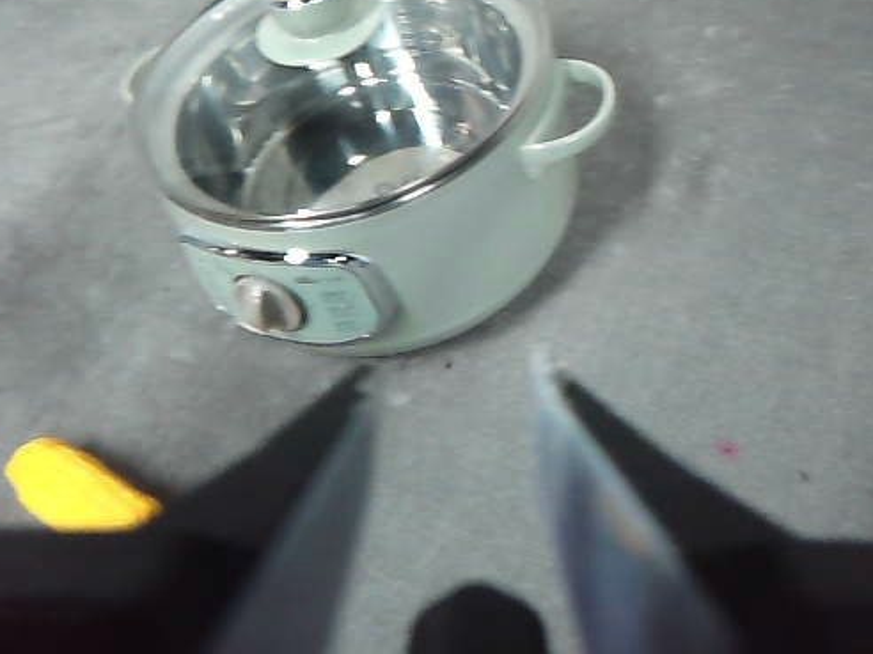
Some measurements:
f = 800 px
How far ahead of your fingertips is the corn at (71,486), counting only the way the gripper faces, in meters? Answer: Looks like 0.236 m.
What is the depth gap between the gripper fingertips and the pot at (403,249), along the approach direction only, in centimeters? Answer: 24.3 cm along the approach axis.
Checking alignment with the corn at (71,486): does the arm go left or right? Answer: My answer: left.
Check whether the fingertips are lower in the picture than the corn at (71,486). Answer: No.
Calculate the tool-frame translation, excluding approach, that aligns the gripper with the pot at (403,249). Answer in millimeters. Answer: Shift 31 mm to the left and 79 mm down.
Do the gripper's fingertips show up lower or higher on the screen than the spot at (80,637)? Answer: In the picture, the gripper's fingertips appear higher than the spot at (80,637).
